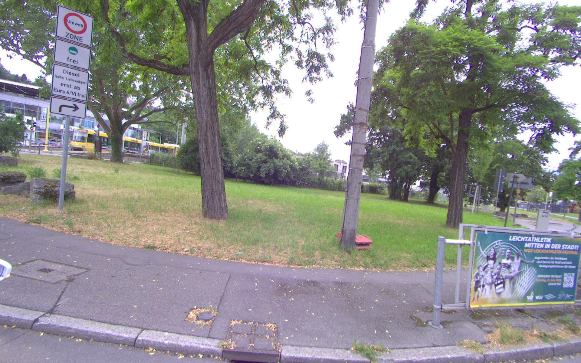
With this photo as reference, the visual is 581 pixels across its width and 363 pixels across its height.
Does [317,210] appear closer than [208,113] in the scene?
No

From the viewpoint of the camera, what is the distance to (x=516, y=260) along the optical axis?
3665 millimetres

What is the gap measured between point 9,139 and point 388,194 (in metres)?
32.4

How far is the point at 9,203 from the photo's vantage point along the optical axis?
6354 millimetres

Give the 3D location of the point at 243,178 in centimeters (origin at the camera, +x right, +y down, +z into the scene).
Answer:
(-428, -100, 2652)

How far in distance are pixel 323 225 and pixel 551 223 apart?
864cm

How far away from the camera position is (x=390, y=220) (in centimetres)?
1090

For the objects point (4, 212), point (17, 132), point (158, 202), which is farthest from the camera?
point (17, 132)

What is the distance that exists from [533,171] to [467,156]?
34025 millimetres

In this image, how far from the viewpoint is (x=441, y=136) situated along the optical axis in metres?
11.8

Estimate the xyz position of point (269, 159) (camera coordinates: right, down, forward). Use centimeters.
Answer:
(-178, -237, 2414)

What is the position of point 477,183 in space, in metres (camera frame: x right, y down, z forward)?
(16.64, -0.52, 26.71)

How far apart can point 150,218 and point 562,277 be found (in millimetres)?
7110

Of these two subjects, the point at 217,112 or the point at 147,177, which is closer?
the point at 217,112

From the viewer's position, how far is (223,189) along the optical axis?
7190 mm

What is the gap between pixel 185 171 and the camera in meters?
29.2

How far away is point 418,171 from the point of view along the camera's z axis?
95.8ft

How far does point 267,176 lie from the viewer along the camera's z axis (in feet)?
80.9

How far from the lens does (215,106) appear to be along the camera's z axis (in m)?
6.87

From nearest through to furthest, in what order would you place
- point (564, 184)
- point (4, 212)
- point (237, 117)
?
point (4, 212) → point (237, 117) → point (564, 184)

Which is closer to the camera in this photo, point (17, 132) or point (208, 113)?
point (208, 113)

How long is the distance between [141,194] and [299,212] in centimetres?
513

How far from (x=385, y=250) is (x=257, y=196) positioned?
7.76m
